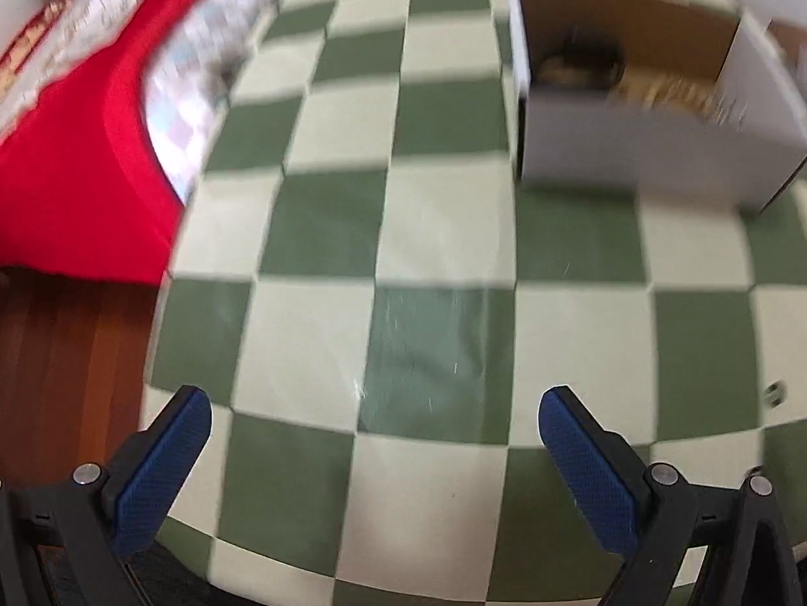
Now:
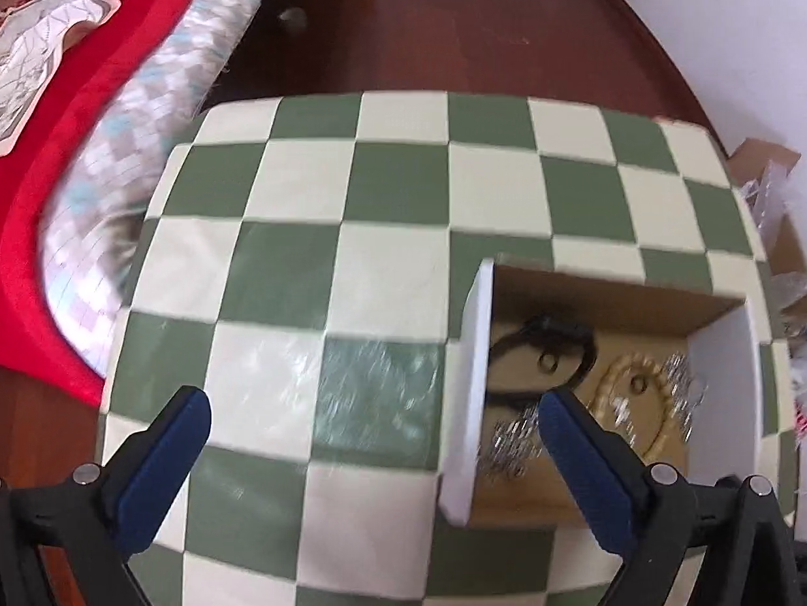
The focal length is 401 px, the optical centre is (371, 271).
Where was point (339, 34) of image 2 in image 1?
out of view
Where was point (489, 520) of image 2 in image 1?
[555, 105]
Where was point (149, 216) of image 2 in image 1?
[246, 54]
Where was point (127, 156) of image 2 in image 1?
[222, 32]
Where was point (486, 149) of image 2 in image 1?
out of view
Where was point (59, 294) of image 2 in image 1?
[161, 122]
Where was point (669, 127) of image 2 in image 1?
out of view
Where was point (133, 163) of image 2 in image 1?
[227, 37]
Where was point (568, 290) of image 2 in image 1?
[584, 6]
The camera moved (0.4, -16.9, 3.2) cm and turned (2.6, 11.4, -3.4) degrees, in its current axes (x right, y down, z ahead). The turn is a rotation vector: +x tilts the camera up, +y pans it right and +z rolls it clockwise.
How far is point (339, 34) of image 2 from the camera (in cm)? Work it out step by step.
Same point in image 1: out of view, so can't triangulate
Depth by eye ≈ 112.0 cm
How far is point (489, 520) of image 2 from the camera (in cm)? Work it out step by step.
Same point in image 1: (555, 105)
Lens distortion: too large to triangulate
Depth by eye ≈ 14.1 cm
